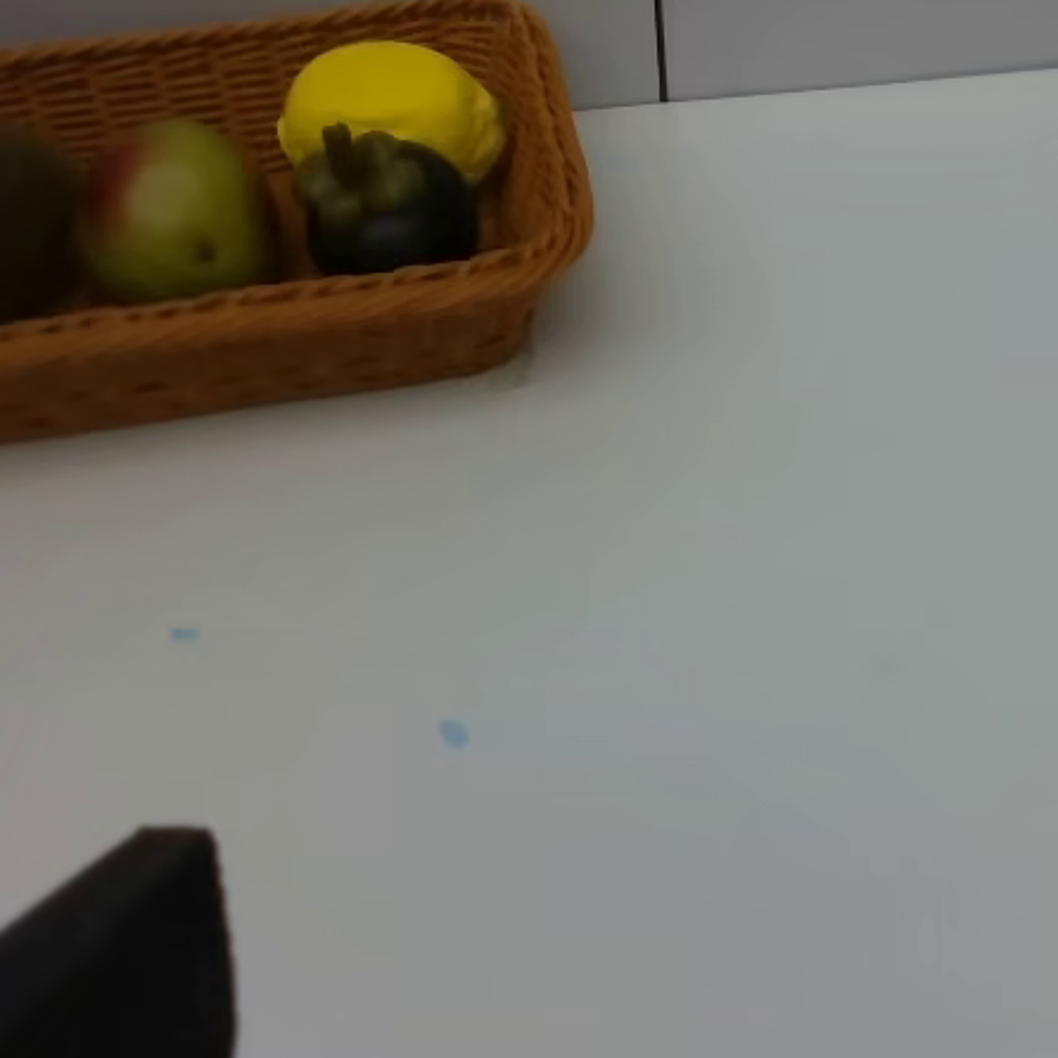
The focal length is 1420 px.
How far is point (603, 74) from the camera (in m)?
0.663
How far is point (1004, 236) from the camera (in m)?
0.587
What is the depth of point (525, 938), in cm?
39.3
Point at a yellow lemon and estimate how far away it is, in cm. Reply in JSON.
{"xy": [409, 93], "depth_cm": 56.5}
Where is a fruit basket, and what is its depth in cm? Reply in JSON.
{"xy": [93, 366], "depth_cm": 49.9}
